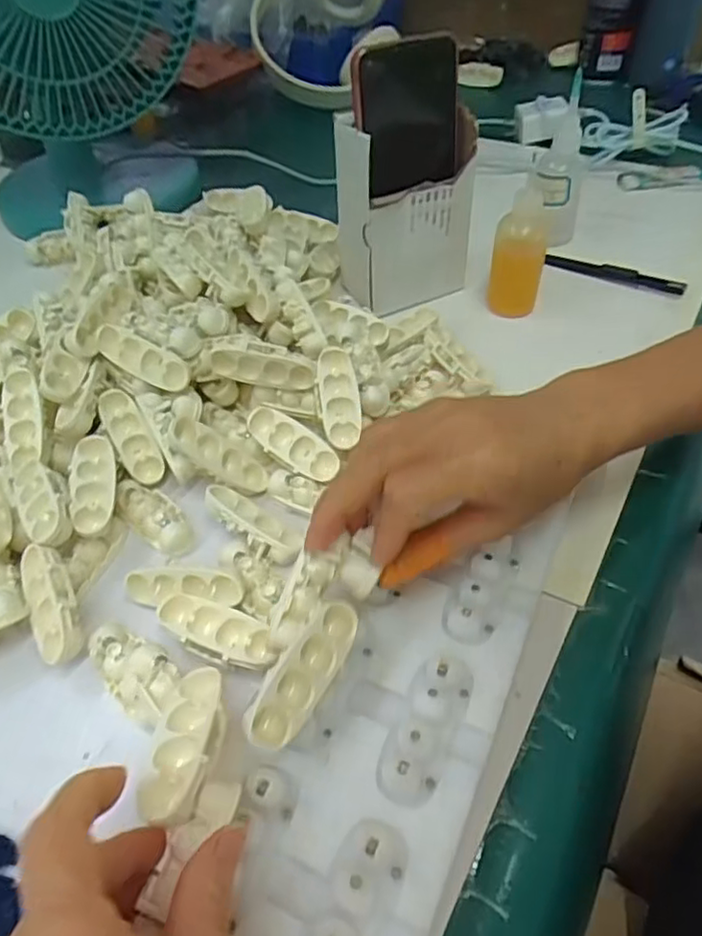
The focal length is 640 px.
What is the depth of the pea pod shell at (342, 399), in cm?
38.3
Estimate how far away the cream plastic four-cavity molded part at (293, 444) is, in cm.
37.9
